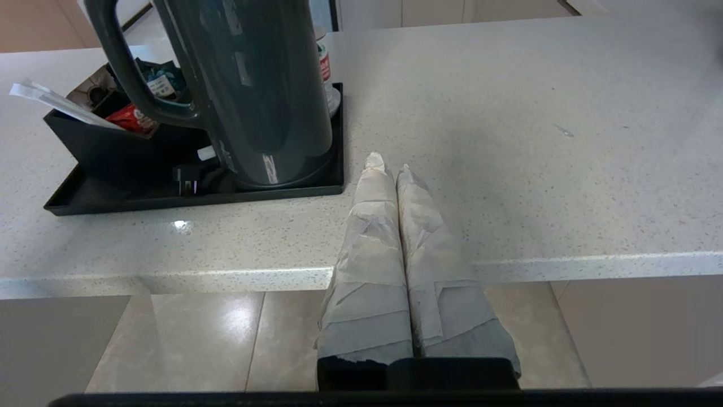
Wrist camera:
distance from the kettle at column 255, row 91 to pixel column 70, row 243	25.6 cm
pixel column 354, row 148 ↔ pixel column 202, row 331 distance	105.1 cm
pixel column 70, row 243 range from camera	37.2 cm
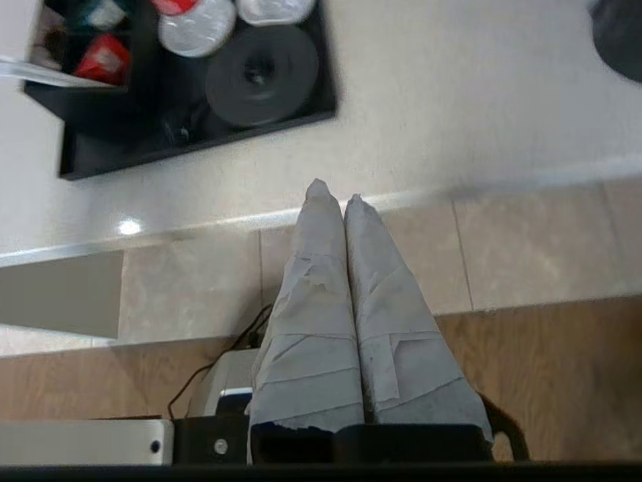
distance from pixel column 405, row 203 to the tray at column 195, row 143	24.2 cm
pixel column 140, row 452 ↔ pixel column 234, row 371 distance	66.7 cm
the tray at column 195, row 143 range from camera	48.0 cm
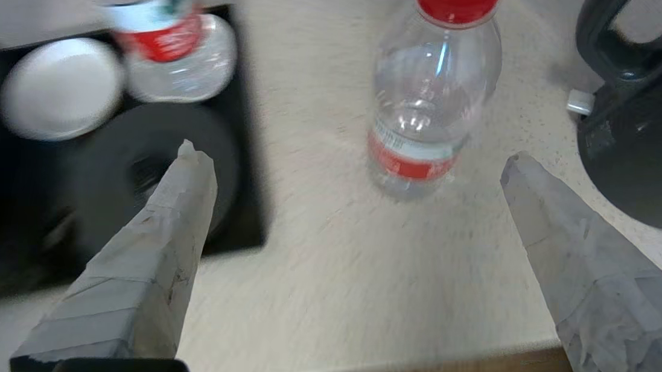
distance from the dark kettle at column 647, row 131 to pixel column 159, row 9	32.3 cm
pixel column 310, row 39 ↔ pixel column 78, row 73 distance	20.8 cm
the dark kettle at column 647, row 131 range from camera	24.5 cm
